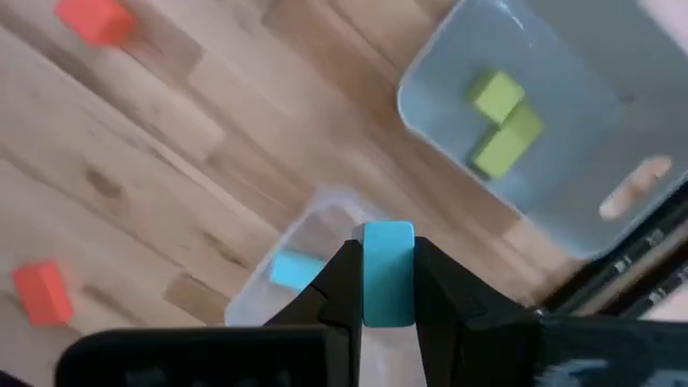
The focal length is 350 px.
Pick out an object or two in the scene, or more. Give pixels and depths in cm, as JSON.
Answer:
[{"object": "light blue block", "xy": [388, 272], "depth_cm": 9.5}]

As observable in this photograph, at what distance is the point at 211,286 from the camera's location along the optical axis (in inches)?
13.55

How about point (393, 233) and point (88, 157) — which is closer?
point (393, 233)

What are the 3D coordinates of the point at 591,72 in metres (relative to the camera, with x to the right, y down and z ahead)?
(0.205, -0.105, 0.294)

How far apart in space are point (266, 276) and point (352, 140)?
158 millimetres

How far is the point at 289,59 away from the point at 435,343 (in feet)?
0.87

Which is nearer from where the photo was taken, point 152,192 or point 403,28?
point 403,28

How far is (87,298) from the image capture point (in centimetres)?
34.3

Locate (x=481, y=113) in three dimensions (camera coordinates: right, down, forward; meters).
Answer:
(0.112, -0.071, 0.300)

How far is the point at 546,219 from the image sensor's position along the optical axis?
316 mm

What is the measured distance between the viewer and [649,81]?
265 mm

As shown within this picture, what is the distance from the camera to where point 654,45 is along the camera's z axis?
229mm

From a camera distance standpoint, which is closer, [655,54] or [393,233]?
[393,233]

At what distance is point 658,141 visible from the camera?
0.868ft

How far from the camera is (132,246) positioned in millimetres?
329

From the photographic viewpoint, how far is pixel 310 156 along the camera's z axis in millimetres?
309

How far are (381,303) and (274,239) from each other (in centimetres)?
25.4

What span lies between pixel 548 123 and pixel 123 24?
355 mm
